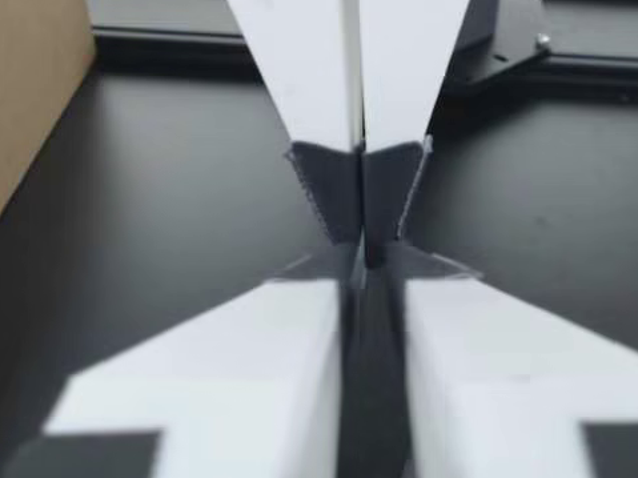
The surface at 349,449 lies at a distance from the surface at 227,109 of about 27.5 centimetres.
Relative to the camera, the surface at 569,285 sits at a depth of 43.8 centimetres.
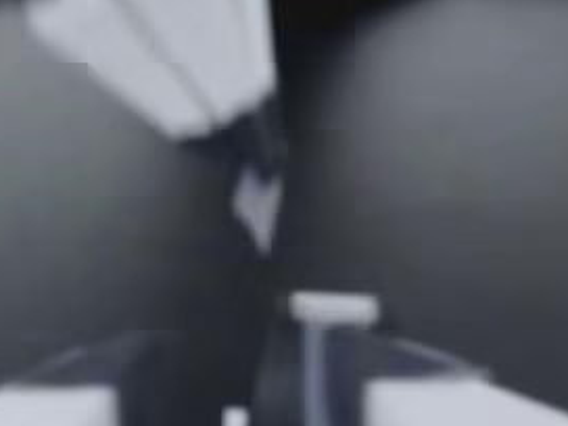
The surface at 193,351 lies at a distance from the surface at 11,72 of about 19.4 centimetres.
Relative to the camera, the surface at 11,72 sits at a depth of 59.5 centimetres.
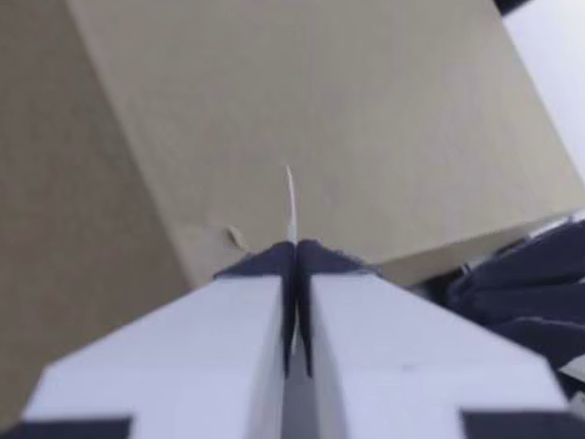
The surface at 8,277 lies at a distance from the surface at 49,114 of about 4.7 centimetres.
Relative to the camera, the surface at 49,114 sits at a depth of 19.8 centimetres.
